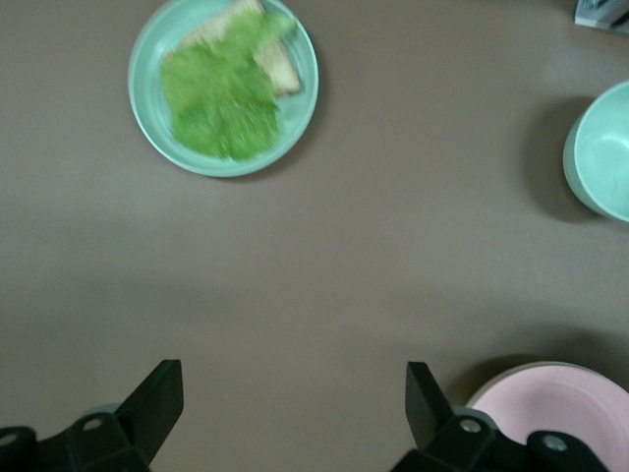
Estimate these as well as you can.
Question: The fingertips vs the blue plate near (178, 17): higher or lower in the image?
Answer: lower

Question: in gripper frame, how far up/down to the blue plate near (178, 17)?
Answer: up 27.8 cm

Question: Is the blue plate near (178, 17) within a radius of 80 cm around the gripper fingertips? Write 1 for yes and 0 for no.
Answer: 1

